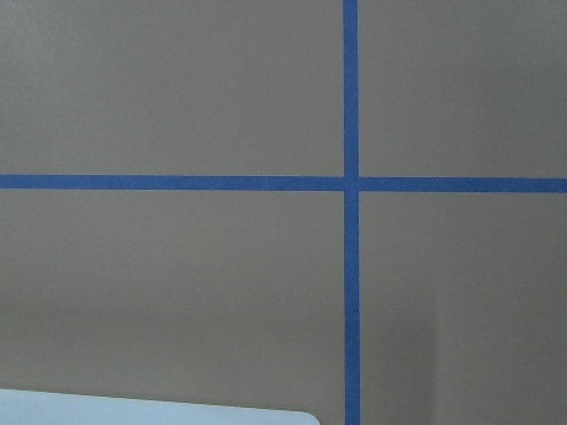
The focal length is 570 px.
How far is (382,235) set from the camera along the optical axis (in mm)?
388

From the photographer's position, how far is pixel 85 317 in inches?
15.27

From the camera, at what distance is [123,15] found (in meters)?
0.398

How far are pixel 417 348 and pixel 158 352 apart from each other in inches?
6.79

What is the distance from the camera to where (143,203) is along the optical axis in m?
0.391

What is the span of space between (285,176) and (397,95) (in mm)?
95

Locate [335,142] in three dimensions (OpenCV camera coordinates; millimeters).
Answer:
(36, -48, 392)

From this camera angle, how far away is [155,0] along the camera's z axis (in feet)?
1.306

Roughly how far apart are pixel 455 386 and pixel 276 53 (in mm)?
253

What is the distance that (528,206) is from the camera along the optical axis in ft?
1.273

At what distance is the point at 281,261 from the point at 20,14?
0.256 meters

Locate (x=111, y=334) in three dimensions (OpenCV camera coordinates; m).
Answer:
(-0.117, 0.083, 0.387)

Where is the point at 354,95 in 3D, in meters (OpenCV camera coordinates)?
(0.048, -0.080, 0.393)

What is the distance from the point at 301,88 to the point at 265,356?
0.184m

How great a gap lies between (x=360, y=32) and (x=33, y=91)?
23.2 centimetres

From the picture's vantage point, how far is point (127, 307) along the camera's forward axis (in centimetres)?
38.8

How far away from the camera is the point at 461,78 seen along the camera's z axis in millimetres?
393

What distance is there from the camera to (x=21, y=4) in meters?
0.399
